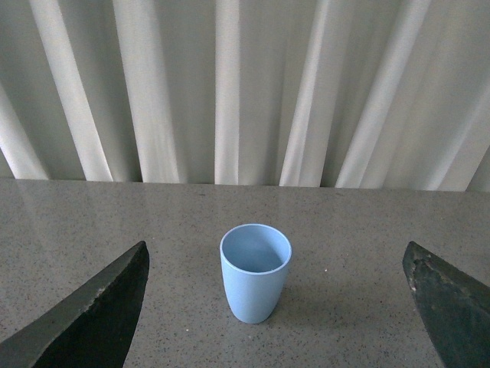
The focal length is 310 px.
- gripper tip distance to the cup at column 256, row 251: 29 centimetres
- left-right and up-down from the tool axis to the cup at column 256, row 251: right by 1 centimetre, down by 19 centimetres
